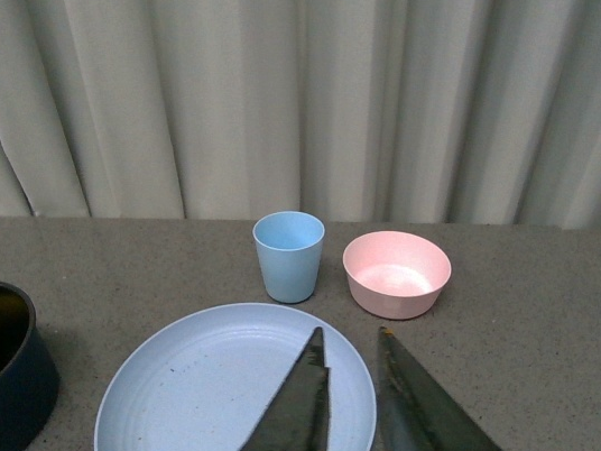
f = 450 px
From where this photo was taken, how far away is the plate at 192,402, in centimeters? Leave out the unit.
38.6
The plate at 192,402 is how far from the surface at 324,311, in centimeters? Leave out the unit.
17.3
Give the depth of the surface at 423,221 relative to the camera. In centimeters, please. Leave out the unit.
67.1
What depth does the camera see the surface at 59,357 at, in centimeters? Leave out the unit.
43.9
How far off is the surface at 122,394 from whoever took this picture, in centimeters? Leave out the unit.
37.5
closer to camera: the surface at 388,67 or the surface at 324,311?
surface at 324,311
